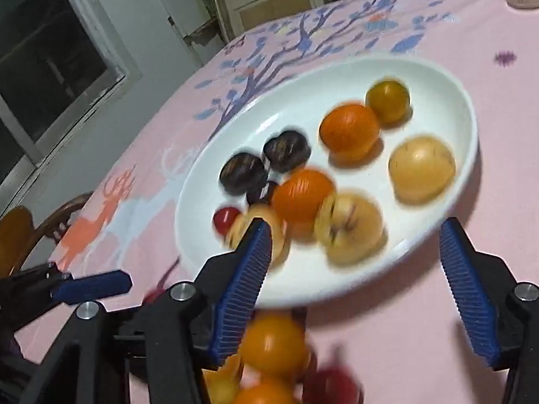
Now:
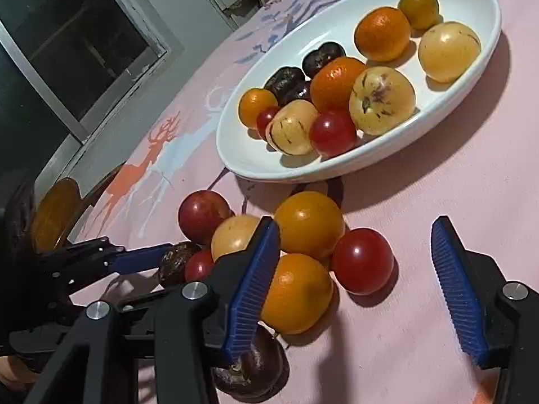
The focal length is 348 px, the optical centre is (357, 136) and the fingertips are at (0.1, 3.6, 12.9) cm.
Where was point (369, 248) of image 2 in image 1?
[334, 386]
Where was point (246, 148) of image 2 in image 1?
[204, 246]
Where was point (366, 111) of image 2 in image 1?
[333, 241]
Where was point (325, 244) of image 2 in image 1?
[292, 370]
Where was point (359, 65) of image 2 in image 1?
[325, 183]
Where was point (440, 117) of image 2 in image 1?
[410, 249]
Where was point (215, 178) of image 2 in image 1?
[172, 264]
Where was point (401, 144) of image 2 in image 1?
[369, 278]
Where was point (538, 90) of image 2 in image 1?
[509, 212]
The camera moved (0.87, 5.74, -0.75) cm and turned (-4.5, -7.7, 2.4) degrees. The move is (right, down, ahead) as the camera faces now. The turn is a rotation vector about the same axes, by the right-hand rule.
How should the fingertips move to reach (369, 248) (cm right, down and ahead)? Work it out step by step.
Same point in image 1: (334, 386)
Lens distortion: too large to triangulate
Estimated depth ≈ 14.7 cm
Right of the camera ≈ 0.5 cm
Down from the camera ≈ 4.9 cm
From the fingertips = (right, down, depth) - fingertips = (0.5, 4.9, 14.7) - (0.1, 3.6, 12.9) = (0.4, 1.3, 1.8) cm
Is that point where the fingertips would close? maybe
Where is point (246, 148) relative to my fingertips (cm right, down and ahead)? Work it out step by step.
Same point in image 1: (204, 246)
Lens distortion: too large to triangulate
Estimated depth ≈ 27.9 cm
Right of the camera ≈ -9.2 cm
Down from the camera ≈ 1.0 cm
From the fingertips = (right, down, depth) - fingertips = (-9.2, 1.0, 27.9) - (0.1, 3.6, 12.9) = (-9.3, -2.6, 15.0) cm
Is that point where the fingertips would close? no
